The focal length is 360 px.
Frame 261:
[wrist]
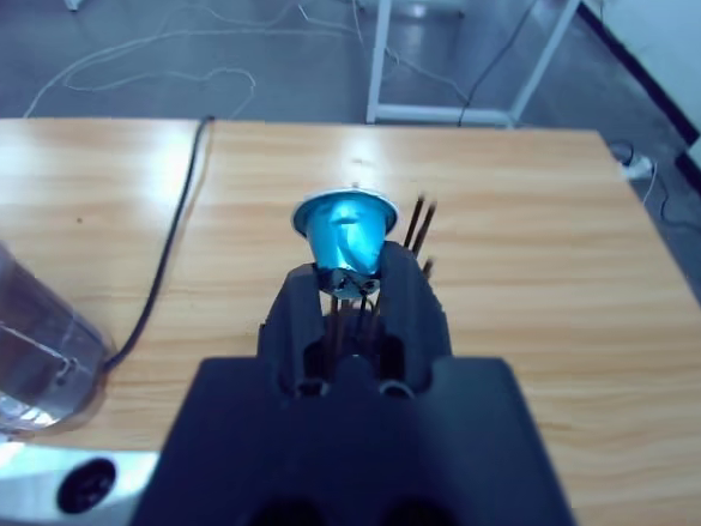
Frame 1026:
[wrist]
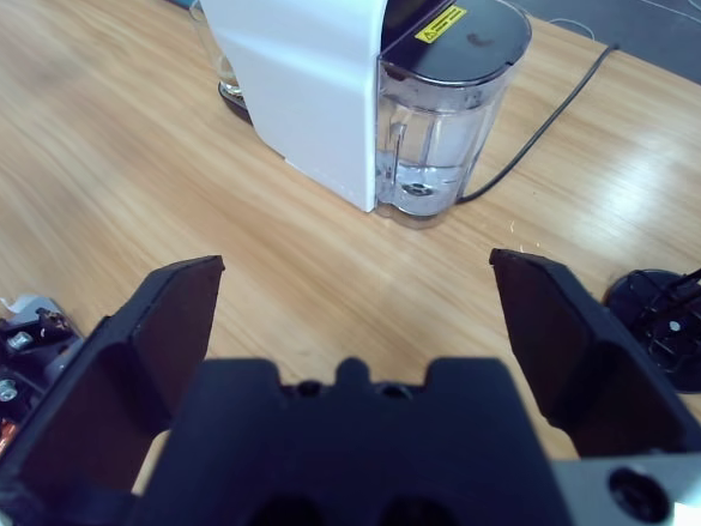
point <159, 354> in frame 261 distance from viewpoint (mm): 326
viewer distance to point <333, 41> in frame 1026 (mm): 242
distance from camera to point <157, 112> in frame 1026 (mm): 467
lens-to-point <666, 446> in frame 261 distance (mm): 310
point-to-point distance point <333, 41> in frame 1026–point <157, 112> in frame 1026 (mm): 332
